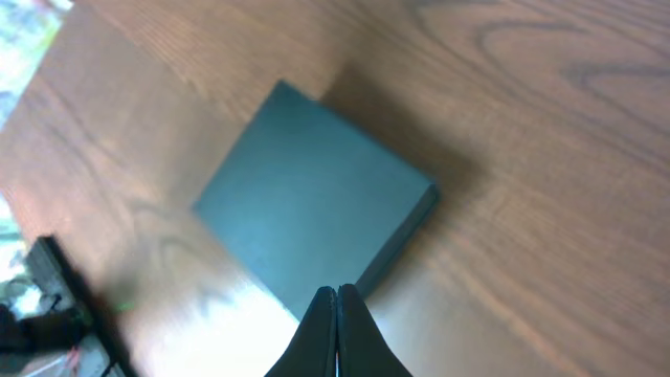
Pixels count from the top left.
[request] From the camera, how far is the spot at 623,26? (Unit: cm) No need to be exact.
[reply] 33 centimeters
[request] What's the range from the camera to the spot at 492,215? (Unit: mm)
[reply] 344 millimeters
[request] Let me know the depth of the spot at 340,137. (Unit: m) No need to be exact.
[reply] 0.33 meters
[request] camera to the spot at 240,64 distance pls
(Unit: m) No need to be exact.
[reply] 0.52 meters
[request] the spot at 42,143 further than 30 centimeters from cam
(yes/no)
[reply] Yes
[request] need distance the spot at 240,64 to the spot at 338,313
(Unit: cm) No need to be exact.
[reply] 51 centimeters
